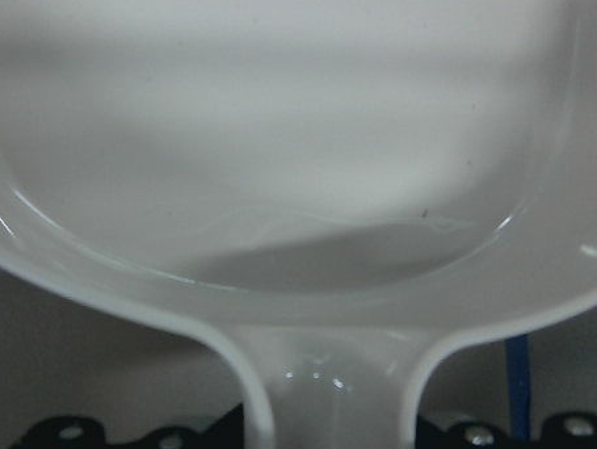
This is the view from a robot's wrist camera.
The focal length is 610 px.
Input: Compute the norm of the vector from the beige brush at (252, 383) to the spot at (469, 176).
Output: not in this picture
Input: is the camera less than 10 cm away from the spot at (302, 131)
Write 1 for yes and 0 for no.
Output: 0
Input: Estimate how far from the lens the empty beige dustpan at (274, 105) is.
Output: around 19.9 cm
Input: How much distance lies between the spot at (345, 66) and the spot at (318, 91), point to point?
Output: around 1.3 cm
